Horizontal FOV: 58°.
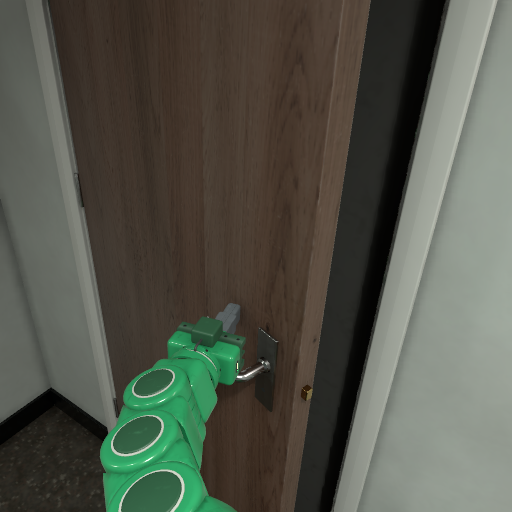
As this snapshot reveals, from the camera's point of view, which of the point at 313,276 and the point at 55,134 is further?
the point at 55,134

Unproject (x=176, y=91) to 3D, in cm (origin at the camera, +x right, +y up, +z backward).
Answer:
(-11.6, 23.9, -66.6)

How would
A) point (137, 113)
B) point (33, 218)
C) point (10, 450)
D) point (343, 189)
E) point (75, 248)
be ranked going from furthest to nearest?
point (10, 450) > point (33, 218) > point (75, 248) > point (343, 189) > point (137, 113)

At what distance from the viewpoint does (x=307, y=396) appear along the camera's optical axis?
0.673 meters

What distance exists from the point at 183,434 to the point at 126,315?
759mm

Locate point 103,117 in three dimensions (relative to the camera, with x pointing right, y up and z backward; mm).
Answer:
(-300, 272, -901)

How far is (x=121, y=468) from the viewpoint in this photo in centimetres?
40.2

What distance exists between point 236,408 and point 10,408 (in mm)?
1262

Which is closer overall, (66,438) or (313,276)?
(313,276)

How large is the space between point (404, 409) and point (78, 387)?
1258mm

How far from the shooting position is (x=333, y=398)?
3.591 feet

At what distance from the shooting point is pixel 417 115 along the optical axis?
72.1cm

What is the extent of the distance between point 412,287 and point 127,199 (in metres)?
0.575

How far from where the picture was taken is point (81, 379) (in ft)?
5.360

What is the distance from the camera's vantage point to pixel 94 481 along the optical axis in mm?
1597

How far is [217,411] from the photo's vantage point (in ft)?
2.979

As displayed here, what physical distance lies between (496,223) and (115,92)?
0.663 metres

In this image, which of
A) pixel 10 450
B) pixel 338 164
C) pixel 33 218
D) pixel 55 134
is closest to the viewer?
pixel 338 164

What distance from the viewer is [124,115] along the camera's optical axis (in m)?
0.825

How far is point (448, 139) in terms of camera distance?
1.971ft

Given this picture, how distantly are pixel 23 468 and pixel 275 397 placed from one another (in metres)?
1.361

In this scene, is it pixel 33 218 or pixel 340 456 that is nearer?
pixel 340 456

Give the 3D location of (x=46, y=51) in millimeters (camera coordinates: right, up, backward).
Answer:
(-450, 439, -983)
